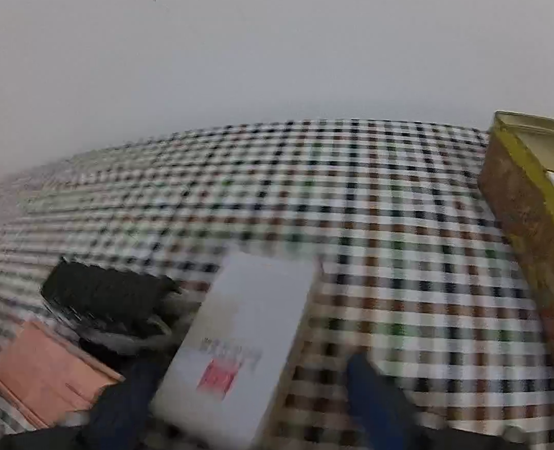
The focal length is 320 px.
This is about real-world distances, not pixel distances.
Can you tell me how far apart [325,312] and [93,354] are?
0.116 metres

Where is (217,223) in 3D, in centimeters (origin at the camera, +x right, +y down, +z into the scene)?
(-3.5, -0.1, 18.7)

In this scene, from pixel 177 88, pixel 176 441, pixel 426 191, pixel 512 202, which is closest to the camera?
pixel 176 441

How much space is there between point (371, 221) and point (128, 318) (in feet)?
0.425

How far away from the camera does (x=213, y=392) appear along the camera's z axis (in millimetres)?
92

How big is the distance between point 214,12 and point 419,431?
27.4 centimetres

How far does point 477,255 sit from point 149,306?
6.17 inches

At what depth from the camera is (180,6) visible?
202mm

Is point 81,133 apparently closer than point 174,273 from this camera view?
No

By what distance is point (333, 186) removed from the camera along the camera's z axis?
0.636 feet

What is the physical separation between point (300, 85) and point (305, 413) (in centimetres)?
23.2

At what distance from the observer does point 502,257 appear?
0.455 feet

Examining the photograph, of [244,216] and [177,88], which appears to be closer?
[244,216]

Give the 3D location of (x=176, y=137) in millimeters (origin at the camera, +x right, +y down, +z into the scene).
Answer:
(-93, -85, 283)

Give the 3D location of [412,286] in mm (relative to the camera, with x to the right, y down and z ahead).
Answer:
(63, 27, 137)

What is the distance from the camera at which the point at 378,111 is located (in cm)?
24.8

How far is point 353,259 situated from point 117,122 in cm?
26.9

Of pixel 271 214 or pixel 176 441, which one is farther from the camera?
pixel 271 214

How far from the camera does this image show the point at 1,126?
0.286 metres

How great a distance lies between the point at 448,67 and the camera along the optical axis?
206 millimetres

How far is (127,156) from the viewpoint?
0.275 meters

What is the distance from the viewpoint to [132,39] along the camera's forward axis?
22.2 centimetres

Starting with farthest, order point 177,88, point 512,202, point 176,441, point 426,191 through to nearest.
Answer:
1. point 177,88
2. point 426,191
3. point 512,202
4. point 176,441
